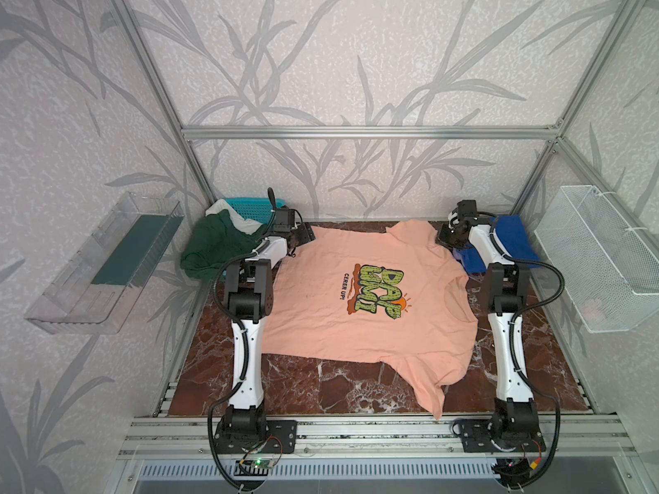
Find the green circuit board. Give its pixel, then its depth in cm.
(251, 463), 71.7 cm
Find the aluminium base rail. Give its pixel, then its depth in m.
(581, 455), 0.740 m
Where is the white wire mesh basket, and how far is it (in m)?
(605, 255), 0.664 m
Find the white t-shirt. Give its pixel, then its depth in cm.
(248, 226), 121.0 cm
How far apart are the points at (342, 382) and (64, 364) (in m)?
0.613
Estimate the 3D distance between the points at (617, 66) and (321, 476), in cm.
125.4
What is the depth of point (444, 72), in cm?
86.0
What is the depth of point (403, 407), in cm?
80.0
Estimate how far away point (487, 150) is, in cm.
105.8
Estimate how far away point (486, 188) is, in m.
1.180
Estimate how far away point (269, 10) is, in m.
0.748
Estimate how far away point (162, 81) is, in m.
0.854
